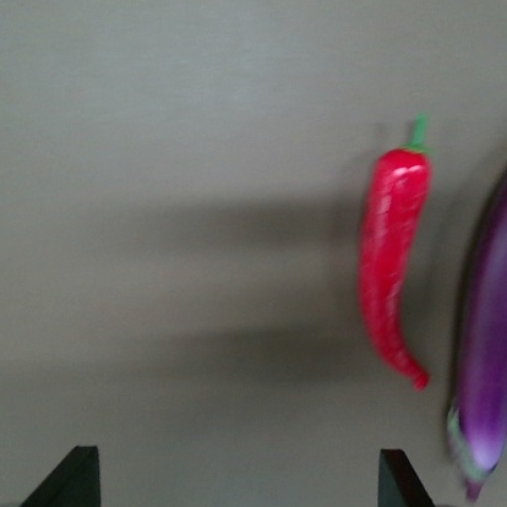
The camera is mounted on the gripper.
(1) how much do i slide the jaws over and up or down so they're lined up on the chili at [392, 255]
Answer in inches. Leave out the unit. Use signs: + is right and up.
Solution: [+3.2, +2.6]
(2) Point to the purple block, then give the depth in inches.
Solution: Not in frame
